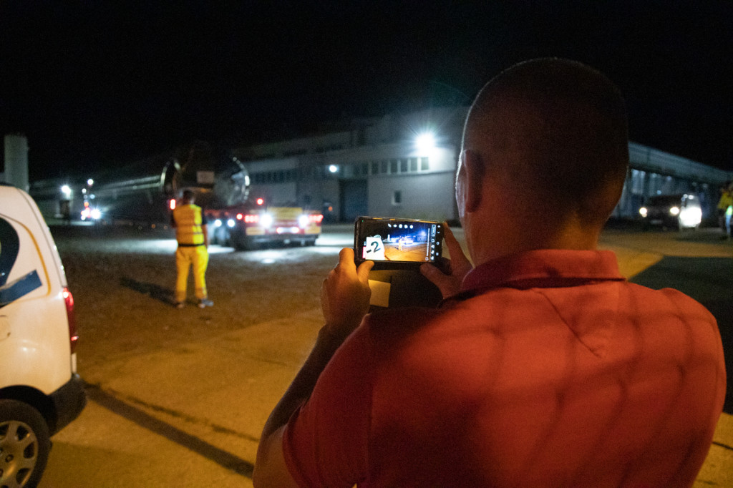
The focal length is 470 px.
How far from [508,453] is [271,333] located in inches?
223

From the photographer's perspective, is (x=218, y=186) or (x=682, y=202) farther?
(x=682, y=202)

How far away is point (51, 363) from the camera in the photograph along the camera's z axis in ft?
9.89

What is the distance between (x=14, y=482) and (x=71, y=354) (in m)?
0.78

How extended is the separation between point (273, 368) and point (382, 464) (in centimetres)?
434

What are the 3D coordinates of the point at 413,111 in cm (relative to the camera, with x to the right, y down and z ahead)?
(355, -999, 3584)

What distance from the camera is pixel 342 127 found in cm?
4588

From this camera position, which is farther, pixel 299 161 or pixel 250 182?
pixel 299 161

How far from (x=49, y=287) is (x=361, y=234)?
266cm

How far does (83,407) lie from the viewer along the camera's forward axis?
10.5 ft

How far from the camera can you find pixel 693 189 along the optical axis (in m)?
55.7

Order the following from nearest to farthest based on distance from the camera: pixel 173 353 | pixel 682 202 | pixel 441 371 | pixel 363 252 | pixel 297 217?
pixel 441 371 → pixel 363 252 → pixel 173 353 → pixel 297 217 → pixel 682 202

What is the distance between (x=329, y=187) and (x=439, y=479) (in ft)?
134

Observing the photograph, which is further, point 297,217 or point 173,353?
point 297,217

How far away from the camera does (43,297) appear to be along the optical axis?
3006mm

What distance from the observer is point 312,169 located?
42.0 metres

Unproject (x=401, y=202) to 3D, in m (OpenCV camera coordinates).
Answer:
(2.65, -3.13, 35.44)

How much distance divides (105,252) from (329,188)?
26273 mm

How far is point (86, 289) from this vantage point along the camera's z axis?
931 cm

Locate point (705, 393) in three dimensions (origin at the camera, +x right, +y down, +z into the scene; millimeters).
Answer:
(674, 298, 943)

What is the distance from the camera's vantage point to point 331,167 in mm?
41000

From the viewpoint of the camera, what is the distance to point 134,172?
25172 mm

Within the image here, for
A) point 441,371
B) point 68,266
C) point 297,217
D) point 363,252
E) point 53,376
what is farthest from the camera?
point 297,217
